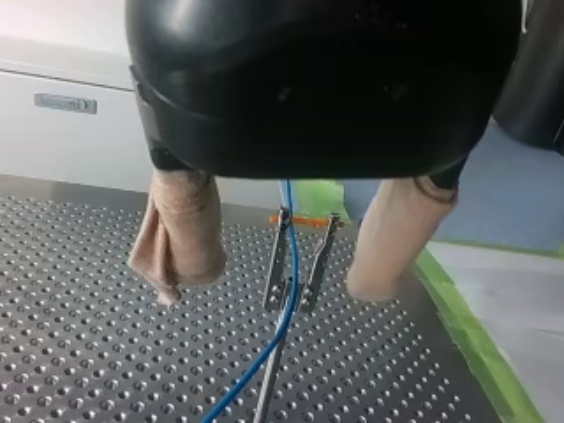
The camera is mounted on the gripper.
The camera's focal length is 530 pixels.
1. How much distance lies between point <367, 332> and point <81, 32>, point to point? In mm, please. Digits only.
991
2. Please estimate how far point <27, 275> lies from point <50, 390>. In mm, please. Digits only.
150
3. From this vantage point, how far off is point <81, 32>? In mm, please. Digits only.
1178
